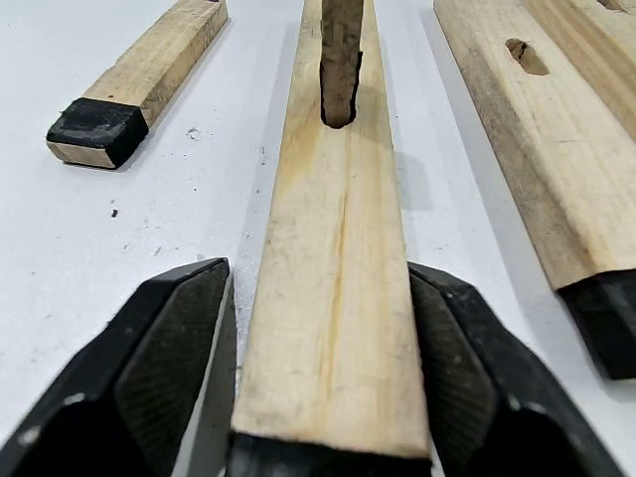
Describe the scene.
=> Several pale wooden bars with black ends lie on a white, slightly marked surface. Two dark gripper fingers sit on either side of the middle bar, which has another piece of wood standing in its slot. More wood with slots cut into it lies on the right.
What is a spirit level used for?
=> It is used to check whether a surface is level or plumb.
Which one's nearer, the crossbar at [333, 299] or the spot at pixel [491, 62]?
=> The crossbar at [333, 299].
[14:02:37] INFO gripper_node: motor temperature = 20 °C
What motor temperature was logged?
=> The logged motor temperature was 20 °C.
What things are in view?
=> Wooden bars, black gripper fingers, white surface
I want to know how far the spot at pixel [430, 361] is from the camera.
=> 6.9 centimeters.
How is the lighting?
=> Bright, with soft shadows
